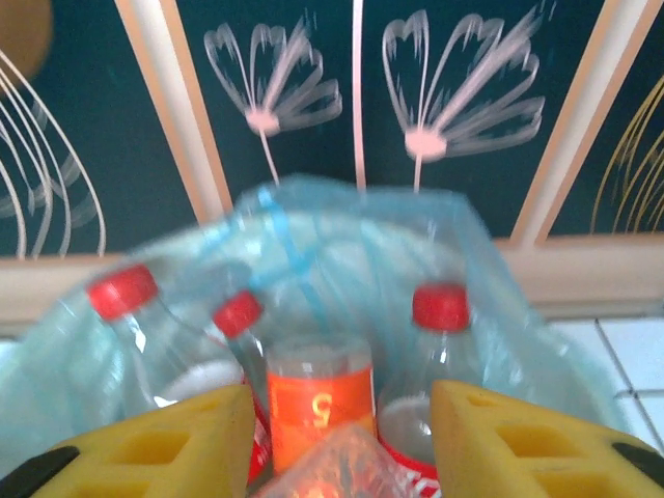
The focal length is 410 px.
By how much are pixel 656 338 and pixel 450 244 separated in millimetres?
466

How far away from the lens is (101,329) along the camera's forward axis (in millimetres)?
205

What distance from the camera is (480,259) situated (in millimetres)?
196

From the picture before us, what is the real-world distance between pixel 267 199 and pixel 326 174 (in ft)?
0.587

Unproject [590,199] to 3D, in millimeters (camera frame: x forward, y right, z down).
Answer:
(430, 275, -57)

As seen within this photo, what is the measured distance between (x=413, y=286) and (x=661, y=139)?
1.072 ft

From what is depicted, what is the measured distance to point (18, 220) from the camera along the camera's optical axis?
17.35 inches

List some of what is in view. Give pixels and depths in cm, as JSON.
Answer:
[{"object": "orange-labelled bottle", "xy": [321, 400], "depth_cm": 19.5}, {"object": "blue-green bag", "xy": [310, 249], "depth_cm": 24.7}]

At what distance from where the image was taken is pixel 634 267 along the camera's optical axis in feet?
1.683

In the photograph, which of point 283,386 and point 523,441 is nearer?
point 523,441

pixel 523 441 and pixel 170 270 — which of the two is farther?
pixel 170 270

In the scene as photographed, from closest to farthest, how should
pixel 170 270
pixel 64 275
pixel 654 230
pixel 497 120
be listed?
pixel 170 270 → pixel 497 120 → pixel 654 230 → pixel 64 275

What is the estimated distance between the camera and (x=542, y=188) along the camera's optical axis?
419 mm

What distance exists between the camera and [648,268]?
0.515 meters

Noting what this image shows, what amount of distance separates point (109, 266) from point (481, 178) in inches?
17.31

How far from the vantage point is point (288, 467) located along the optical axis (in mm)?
199

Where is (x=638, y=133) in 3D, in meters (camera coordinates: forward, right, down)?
(0.372, 0.282, -0.110)

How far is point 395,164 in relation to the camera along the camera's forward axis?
1.295 feet
